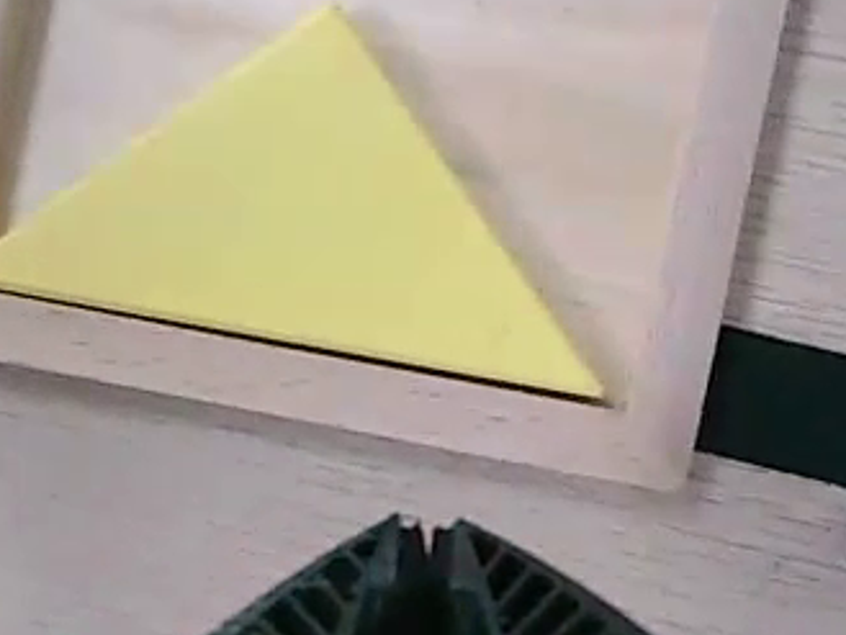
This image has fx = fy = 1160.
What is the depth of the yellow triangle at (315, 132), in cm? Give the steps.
True span ≈ 4.7 cm
Opposite edges: (277, 341), (338, 10)
Span in the image = √((338 − 277)² + (341 − 10)²) = 337 px
Depth = focal length × true span / span in the image = 1160 × 4.7 / 337 = 16.2 cm
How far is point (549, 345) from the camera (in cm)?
16.4
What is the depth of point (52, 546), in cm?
18.0
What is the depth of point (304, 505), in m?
0.177
